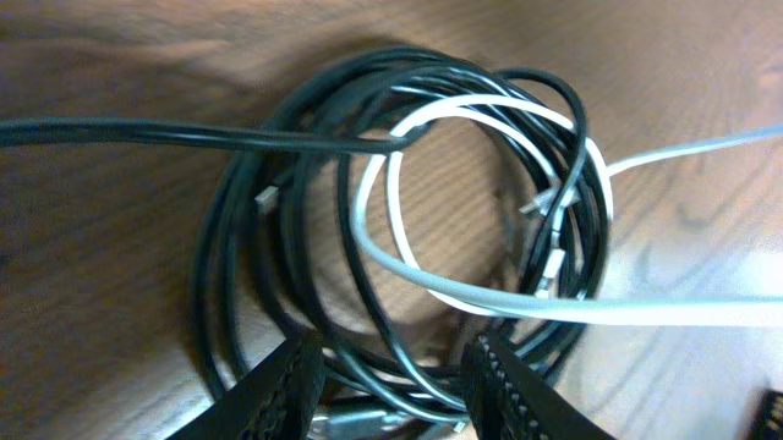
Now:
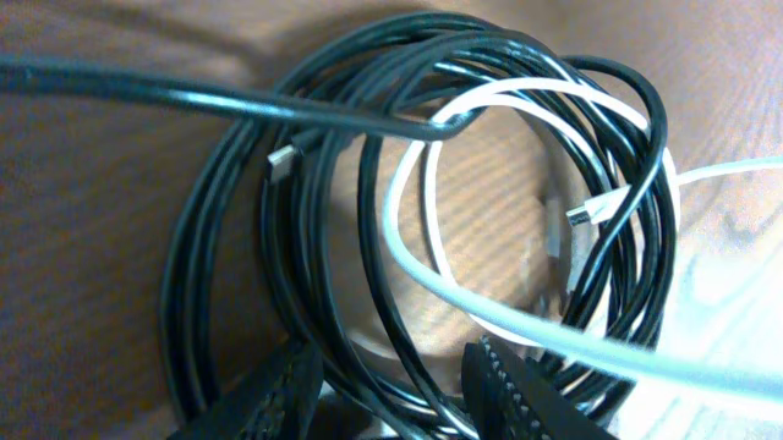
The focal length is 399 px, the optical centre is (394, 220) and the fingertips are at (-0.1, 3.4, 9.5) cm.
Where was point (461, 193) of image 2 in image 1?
[435, 195]
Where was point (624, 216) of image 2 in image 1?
[560, 205]
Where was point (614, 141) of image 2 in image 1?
[550, 142]
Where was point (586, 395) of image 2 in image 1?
[536, 355]
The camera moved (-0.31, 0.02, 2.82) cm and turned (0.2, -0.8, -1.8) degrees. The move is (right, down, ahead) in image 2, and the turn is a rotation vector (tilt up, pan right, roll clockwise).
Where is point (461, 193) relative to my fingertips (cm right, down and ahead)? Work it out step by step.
Same point in image 1: (435, 195)
Lens distortion: small
With the camera's turn undone = (435, 195) rotated by (-0.2, 0.8, 1.8) degrees = (441, 198)
Shift in x = 441 - 461 = -20 px
Pixels from centre = 441 - 394 = 47 px
Depth = (focal length · move right - pixels from centre · move ahead) / shift = (399 · (-0.31) - 47 · 2.82) / (-20) = (-123.69 - 132.54) / (-20) = -256.23 / (-20) = 12.8 cm
Right of the camera = (x - centre x) · depth / focal length = (461 - 394) · 12.8 / 399 = 2.1 cm
Down from the camera = (y - centre y) · depth / focal length = (193 - 220) · 12.8 / 399 = -0.9 cm
Offset = (right, down, depth) - fingertips = (2.1, -0.9, 12.8) - (-0.1, 3.4, 9.5) = (2.2, -4.3, 3.3) cm
If I closed now, would that point be between the fingertips? no
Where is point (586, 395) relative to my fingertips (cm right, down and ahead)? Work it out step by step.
Same point in image 1: (536, 355)
Lens distortion: small
With the camera's turn undone = (536, 355) rotated by (-0.2, 0.8, 1.8) degrees = (538, 362)
Shift in x = 538 - 586 = -48 px
Pixels from centre = 538 - 394 = 144 px
Depth = (focal length · move right - pixels from centre · move ahead) / shift = (399 · (-0.31) - 144 · 2.82) / (-48) = (-123.69 - 406.08) / (-48) = -529.77 / (-48) = 11.0 cm
Right of the camera = (x - centre x) · depth / focal length = (586 - 394) · 11.0 / 399 = 5.3 cm
Down from the camera = (y - centre y) · depth / focal length = (395 - 220) · 11.0 / 399 = 4.8 cm
Offset = (right, down, depth) - fingertips = (5.3, 4.8, 11.0) - (-0.1, 3.4, 9.5) = (5.4, 1.4, 1.5) cm
If I closed now, would that point be between the fingertips? no
